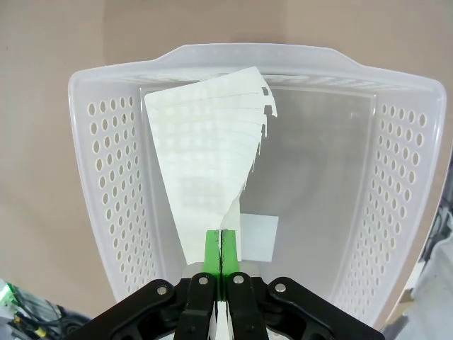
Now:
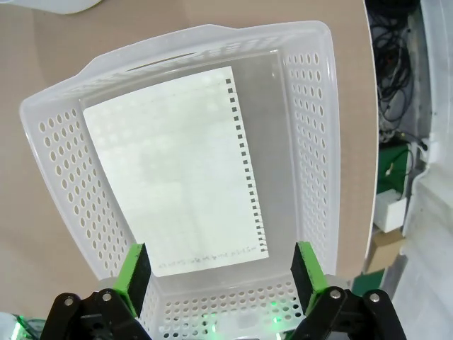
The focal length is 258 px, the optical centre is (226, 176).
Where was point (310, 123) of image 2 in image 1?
[392, 185]
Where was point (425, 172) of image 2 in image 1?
[448, 239]
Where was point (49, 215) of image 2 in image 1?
[73, 202]
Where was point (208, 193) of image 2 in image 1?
[257, 228]
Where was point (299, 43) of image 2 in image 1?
[403, 96]
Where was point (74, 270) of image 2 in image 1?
[84, 264]
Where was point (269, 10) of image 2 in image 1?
[373, 49]
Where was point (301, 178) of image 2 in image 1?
[357, 235]
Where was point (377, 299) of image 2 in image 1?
on the gripper
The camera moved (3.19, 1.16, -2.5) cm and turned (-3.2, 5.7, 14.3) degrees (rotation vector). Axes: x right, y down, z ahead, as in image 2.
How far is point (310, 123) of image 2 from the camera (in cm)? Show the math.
Same point in image 1: (392, 185)
Lens distortion: too large to triangulate
Depth by eye ≈ 19.0 cm
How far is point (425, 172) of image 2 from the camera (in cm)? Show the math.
Same point in image 1: (448, 239)
Lens distortion: too large to triangulate
Depth by eye ≈ 117.8 cm
